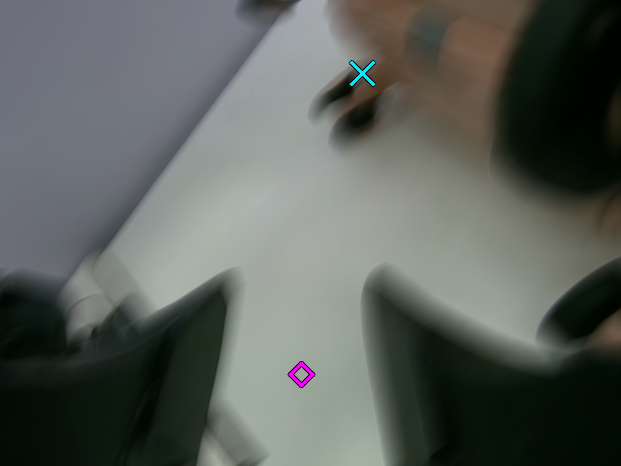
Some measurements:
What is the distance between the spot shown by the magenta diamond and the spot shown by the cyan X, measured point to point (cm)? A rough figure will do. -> 35
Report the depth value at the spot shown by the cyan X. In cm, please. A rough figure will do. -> 46
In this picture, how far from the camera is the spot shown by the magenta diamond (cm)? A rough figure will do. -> 30
